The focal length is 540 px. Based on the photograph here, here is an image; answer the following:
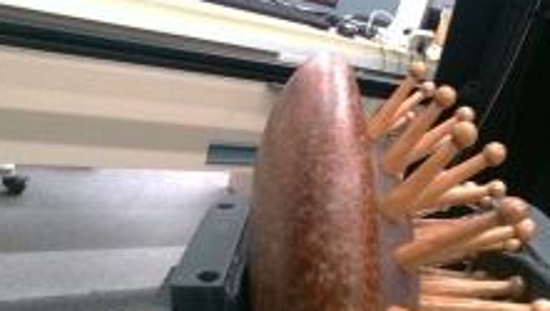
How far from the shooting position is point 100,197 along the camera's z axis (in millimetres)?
1839

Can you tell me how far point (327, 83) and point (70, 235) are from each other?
5.402ft

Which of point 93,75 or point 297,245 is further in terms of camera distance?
point 93,75

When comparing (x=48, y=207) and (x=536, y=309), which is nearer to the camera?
(x=536, y=309)

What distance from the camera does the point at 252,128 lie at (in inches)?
57.91

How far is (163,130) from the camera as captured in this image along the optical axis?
1377mm

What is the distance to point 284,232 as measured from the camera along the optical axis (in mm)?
74

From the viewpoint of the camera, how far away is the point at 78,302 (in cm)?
134.8

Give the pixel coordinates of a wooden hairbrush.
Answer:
(322,289)

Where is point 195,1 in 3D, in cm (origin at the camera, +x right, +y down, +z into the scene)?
(-19.1, -37.5, 138.3)

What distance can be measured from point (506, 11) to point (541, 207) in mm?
515

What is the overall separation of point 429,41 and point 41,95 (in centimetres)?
107.8

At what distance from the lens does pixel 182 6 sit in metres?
1.27

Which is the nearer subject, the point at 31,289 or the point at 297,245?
the point at 297,245

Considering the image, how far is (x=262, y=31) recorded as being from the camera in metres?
1.33

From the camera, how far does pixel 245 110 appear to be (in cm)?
143.8

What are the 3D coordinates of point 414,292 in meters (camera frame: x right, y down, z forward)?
(0.024, 0.024, 0.090)

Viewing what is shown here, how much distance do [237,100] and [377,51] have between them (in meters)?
0.42
